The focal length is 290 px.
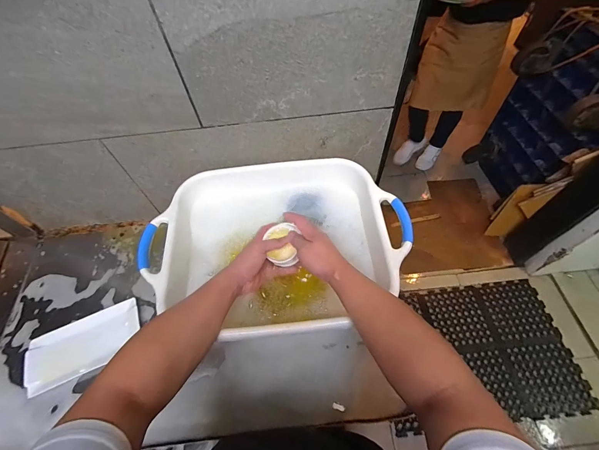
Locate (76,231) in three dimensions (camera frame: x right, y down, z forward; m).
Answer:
(-0.636, 0.019, 0.833)

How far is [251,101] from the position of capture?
0.539m

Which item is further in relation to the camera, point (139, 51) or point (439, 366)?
point (139, 51)

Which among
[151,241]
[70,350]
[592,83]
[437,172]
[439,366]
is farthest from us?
[437,172]

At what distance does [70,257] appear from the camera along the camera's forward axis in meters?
0.792

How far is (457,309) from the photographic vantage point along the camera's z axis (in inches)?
59.21

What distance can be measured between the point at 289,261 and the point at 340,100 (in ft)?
1.058

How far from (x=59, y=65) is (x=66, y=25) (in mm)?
69

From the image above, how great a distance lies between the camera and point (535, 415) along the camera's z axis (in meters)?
1.250

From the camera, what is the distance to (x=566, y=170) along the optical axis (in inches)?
50.21

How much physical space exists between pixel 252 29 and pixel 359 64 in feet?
0.603

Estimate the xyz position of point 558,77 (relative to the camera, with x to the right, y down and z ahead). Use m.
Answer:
(1.250, -0.713, 1.413)

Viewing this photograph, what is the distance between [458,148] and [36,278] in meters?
2.284

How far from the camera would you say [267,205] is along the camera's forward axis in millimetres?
699

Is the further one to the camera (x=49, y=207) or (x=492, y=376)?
(x=492, y=376)

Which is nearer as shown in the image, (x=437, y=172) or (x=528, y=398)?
(x=528, y=398)

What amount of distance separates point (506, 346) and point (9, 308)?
6.096 feet

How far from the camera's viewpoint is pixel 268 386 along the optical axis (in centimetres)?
61.3

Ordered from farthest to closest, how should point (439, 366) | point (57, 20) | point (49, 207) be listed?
point (49, 207)
point (57, 20)
point (439, 366)

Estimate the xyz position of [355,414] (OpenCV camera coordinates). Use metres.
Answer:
(0.109, 0.367, 0.567)

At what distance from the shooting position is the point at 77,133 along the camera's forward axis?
559 millimetres

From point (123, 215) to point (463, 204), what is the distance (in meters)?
1.892

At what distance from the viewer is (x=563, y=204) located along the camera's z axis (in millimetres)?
1357
